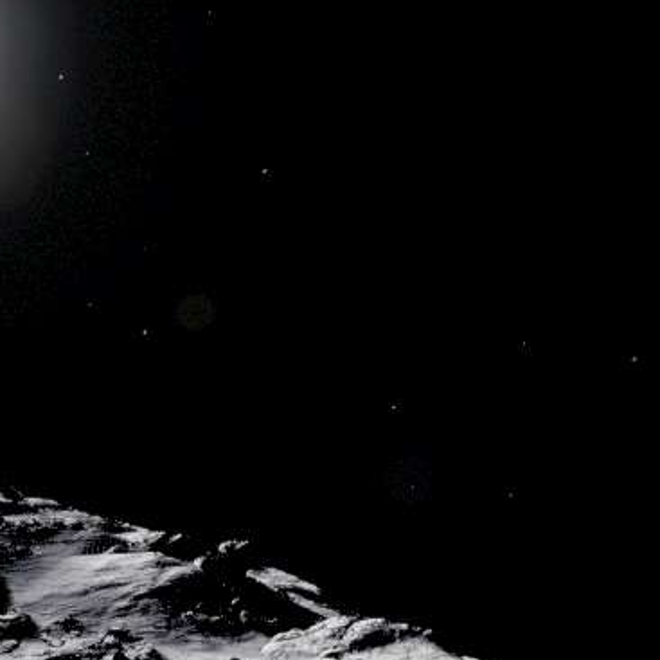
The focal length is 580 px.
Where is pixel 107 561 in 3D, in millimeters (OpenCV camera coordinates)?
(-17180, 18372, 40960)

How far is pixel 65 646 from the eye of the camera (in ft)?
87.9

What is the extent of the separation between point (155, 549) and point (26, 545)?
410 inches

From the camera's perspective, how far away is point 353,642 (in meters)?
30.5

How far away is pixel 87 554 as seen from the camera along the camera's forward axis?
4363 centimetres

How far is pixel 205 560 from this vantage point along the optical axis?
40.9 metres

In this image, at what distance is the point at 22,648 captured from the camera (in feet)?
88.6

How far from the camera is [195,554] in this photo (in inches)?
1793

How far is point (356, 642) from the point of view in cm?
3055

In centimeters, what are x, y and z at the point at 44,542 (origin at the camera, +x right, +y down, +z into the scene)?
(-2420, 1855, 4486)

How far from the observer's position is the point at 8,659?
1003 inches

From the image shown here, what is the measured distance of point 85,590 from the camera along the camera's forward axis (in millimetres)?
35364

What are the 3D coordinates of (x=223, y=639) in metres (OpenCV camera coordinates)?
(-6.23, 18.35, 30.98)
